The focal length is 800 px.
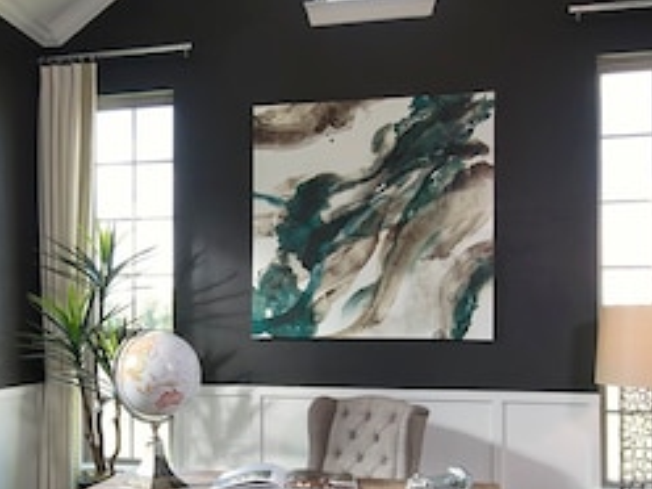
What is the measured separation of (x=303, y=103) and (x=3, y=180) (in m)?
1.68

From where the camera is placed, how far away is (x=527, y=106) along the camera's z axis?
14.2ft

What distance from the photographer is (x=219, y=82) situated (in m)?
4.57

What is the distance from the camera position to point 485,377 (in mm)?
4211

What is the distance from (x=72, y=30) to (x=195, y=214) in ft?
4.32

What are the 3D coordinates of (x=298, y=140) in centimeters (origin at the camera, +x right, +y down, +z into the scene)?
(-17, -55, 445)

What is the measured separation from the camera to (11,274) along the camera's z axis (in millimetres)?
4284

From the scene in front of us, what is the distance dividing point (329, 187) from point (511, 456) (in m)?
1.67

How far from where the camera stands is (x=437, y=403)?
13.7ft

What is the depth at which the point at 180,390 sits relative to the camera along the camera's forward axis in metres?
2.74

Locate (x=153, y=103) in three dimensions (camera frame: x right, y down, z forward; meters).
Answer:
(-1.02, -0.81, 4.71)

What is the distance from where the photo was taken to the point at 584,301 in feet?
13.7

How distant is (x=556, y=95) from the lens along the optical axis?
4319 millimetres

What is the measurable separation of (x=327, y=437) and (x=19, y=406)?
5.67 feet

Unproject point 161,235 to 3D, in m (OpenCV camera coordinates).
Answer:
(-0.96, -0.05, 4.60)

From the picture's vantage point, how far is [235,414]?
4322 mm

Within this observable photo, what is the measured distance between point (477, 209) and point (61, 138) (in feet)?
7.64

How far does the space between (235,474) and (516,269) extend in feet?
6.61
